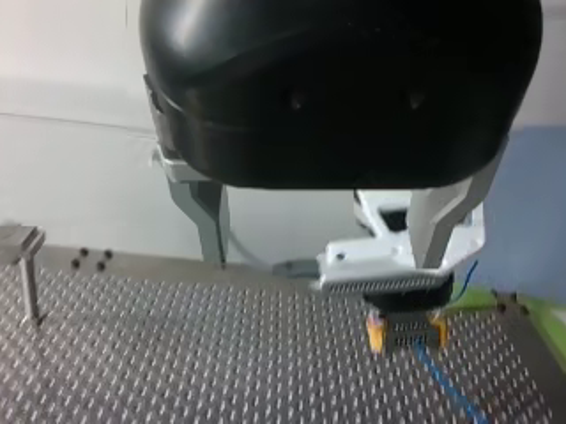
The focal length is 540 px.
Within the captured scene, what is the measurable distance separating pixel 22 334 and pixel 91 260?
0.501 feet

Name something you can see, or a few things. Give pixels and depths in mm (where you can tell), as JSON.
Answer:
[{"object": "connector", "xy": [409, 329]}, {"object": "clip", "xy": [20, 253], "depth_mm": 460}]

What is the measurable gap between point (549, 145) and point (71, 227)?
98.8 cm

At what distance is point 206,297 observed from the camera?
619 mm

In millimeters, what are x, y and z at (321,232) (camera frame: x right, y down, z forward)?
(82, 44, 1158)

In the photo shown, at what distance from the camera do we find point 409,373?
53.7 cm

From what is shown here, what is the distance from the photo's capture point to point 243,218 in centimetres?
114.6

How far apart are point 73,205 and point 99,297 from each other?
2.020 ft

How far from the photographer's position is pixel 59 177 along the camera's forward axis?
1.13m

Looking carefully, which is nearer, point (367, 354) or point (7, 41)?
point (367, 354)

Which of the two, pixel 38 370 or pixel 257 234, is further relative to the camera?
pixel 257 234

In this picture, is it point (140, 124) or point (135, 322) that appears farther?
point (140, 124)

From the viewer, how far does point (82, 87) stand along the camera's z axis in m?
1.05

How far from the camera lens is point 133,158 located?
1.11m

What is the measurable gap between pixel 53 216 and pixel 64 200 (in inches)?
1.82

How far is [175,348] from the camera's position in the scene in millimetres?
530

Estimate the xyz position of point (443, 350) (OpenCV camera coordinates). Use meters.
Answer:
(0.174, 0.151, 0.580)

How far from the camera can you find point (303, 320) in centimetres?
60.0
